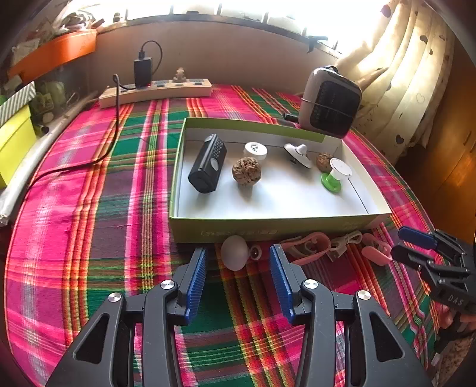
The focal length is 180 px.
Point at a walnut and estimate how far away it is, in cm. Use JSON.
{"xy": [247, 170], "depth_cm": 17.2}
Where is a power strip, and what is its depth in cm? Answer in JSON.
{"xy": [194, 87], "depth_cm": 32.4}
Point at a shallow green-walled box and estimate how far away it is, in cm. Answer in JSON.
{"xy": [290, 202], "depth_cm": 18.9}
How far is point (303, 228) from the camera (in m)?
0.146
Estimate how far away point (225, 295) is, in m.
0.122
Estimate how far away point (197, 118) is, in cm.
20.2
